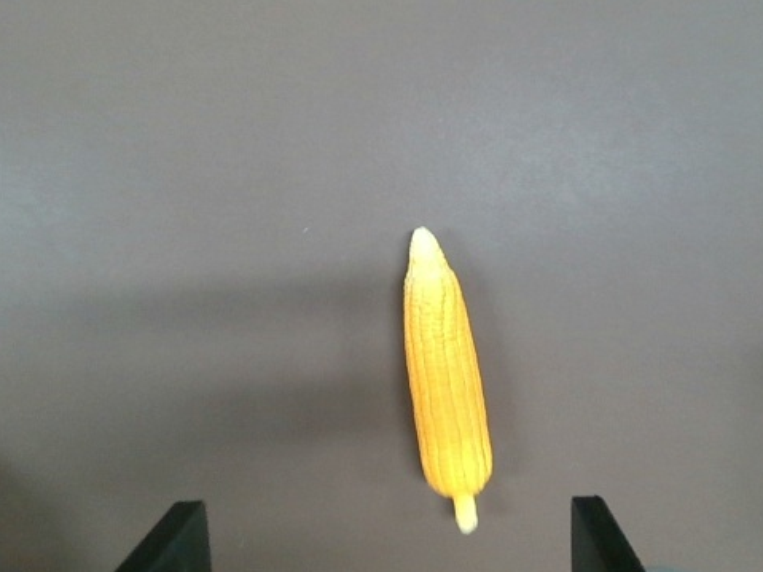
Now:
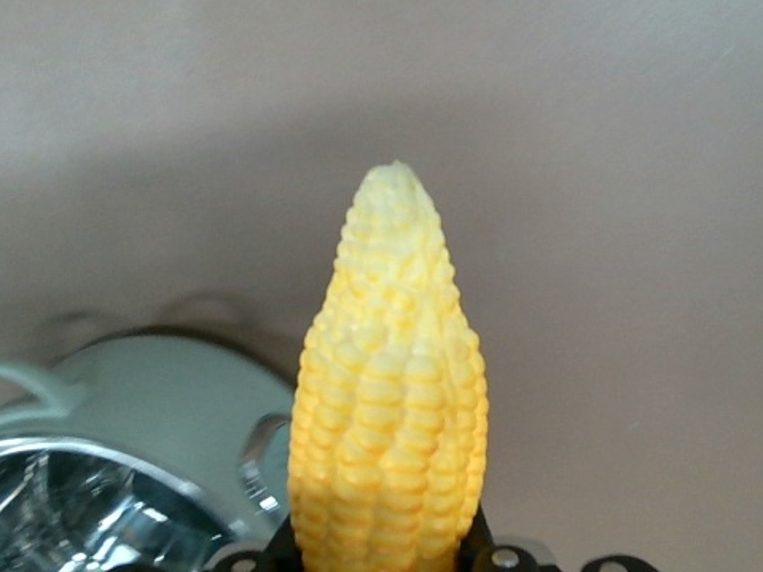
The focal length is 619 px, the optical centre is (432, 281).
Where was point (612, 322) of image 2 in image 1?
[220, 443]
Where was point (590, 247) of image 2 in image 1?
[201, 374]
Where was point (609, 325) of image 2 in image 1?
[217, 445]
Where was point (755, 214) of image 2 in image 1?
[332, 358]
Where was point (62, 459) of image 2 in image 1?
out of view
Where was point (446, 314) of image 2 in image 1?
moved
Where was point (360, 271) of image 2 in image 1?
moved
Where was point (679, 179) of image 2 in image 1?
[271, 323]
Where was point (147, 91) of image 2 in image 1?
out of view
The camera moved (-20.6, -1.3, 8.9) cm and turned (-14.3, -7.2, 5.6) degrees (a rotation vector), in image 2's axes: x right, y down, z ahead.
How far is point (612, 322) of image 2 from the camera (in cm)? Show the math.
Same point in image 1: (220, 443)
Lens distortion: small
Corrected for the turn = (220, 443) rotated by (14.3, 7.2, -5.6) degrees = (318, 297)
Parallax in x = 318 − 612 = -294 px
Pixels from centre = 318 − 432 = -114 px
Depth = (focal length × move right − pixels from centre × move ahead) / parallax = (619 × (-20.6) − (-114) × 8.9) / (-294) = (-12751.4 − (-1014.6)) / (-294) = -11736.8 / (-294) = 39.9 cm
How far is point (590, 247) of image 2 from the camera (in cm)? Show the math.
Same point in image 1: (201, 374)
Lens distortion: small
Corrected for the turn = (201, 374) rotated by (14.3, 7.2, -5.6) degrees = (290, 236)
Parallax in x = 290 − 590 = -300 px
Pixels from centre = 290 − 432 = -142 px
Depth = (focal length × move right − pixels from centre × move ahead) / parallax = (619 × (-20.6) − (-142) × 8.9) / (-300) = (-12751.4 − (-1263.8)) / (-300) = -11487.6 / (-300) = 38.3 cm
